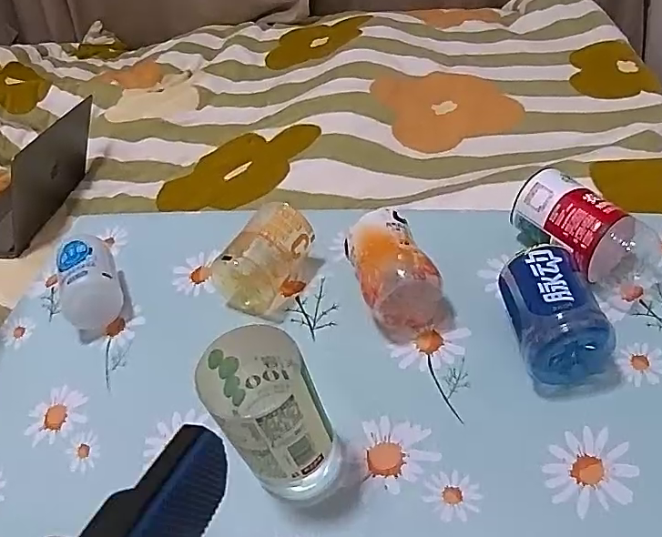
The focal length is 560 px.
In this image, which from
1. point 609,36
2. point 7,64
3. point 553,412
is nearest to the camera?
point 553,412

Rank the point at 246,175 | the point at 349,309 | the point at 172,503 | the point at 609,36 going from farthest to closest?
the point at 609,36 > the point at 246,175 > the point at 349,309 > the point at 172,503

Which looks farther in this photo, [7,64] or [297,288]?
[7,64]

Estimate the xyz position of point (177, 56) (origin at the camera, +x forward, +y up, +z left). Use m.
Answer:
(1.416, 0.565, 0.441)

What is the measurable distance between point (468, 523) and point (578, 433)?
9.9cm

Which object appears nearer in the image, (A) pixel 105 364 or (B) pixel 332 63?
(A) pixel 105 364

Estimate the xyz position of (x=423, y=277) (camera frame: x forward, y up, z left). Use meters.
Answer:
(0.403, -0.006, -0.067)

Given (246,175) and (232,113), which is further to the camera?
(232,113)

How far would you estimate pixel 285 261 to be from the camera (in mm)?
464

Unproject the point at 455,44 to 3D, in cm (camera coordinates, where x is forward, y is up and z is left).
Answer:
(124.0, 53.9, -28.0)

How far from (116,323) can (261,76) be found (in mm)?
932

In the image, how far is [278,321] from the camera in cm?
46.8

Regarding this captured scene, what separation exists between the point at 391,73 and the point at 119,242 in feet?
2.37

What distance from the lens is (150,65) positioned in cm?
136.1

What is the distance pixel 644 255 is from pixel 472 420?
230 mm

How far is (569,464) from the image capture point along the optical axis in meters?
0.33

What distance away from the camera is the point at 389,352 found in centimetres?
42.3

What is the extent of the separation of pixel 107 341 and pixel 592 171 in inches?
24.07

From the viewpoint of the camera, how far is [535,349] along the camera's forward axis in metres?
0.35

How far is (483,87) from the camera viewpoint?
1059 millimetres

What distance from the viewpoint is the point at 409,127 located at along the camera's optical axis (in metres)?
0.99

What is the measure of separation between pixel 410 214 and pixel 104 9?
66.22 inches

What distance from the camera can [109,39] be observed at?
1747 mm
